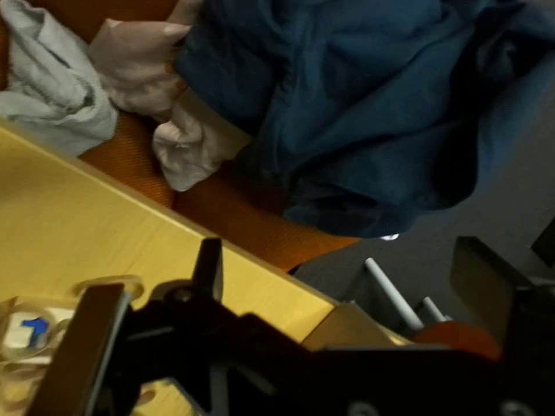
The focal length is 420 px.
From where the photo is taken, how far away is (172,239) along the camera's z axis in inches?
14.68

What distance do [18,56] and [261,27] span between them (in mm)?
371

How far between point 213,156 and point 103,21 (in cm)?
18.8

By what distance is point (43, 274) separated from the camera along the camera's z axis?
0.341 meters

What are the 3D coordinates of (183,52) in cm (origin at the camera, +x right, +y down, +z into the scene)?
(-7.9, -13.0, 35.4)

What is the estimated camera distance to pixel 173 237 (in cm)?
37.2

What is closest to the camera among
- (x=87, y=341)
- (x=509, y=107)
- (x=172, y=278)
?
(x=87, y=341)

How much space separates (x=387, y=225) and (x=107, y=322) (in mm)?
307

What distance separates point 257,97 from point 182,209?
0.925 feet

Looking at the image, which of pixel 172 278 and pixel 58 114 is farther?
pixel 58 114

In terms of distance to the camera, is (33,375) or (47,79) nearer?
(33,375)

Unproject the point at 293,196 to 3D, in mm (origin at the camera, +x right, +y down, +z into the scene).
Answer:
(15, -11, 401)

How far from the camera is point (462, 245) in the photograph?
15.0cm

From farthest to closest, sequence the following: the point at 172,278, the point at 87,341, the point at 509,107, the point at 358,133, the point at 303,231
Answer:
the point at 303,231 → the point at 172,278 → the point at 358,133 → the point at 509,107 → the point at 87,341

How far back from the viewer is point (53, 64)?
50.8cm

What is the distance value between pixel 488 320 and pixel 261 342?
0.081 meters

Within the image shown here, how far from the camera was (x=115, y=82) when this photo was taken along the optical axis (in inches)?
20.37

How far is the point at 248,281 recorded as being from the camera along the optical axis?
1.387 feet

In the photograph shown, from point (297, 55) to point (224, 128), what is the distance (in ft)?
0.478

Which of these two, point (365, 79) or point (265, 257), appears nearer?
point (365, 79)

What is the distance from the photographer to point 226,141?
0.440 meters

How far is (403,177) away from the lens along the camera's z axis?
0.318m

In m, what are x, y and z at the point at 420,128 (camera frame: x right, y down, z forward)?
(0.102, -0.057, 0.307)
